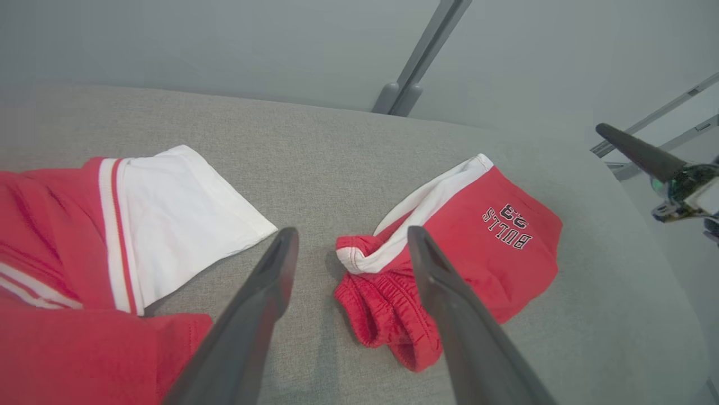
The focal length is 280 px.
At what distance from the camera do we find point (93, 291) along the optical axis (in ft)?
0.546

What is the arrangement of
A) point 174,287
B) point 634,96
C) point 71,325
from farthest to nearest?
1. point 634,96
2. point 174,287
3. point 71,325

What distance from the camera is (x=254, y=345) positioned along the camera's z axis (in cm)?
6.7

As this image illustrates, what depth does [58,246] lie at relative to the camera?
17.1cm

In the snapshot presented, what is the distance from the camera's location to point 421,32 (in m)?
0.562

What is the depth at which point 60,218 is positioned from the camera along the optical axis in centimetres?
17.9

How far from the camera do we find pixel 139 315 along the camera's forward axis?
183mm

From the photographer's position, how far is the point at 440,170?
0.377 meters

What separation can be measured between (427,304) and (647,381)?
500mm

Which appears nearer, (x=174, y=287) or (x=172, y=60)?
(x=174, y=287)

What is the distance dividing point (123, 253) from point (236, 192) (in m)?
0.096

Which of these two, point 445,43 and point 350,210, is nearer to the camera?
point 350,210

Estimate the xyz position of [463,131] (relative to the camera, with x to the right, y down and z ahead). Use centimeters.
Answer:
(17.7, -11.2, 46.6)

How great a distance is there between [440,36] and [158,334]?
0.670 meters

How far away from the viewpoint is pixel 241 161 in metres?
0.284

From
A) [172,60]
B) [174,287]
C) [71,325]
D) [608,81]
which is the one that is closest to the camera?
[71,325]

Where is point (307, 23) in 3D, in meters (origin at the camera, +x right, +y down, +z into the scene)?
(-0.092, -0.316, 0.494)

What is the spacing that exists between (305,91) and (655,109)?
4.156 feet

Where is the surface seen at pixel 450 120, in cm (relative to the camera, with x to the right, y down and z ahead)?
(28.2, -23.8, 85.1)

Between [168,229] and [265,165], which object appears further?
[265,165]

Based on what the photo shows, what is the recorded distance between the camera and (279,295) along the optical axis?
83mm

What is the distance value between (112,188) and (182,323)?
115mm

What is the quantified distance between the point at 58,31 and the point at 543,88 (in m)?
1.080
